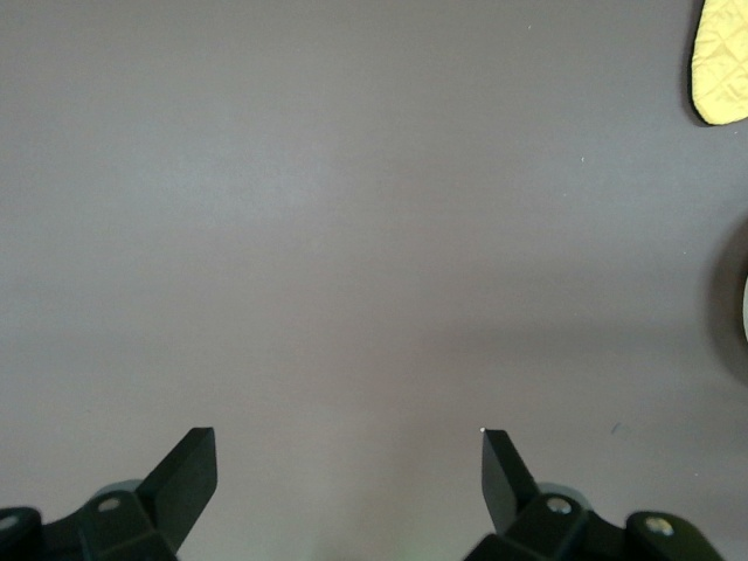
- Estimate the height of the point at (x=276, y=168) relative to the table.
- 0.0 centimetres.
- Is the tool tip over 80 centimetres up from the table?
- No.
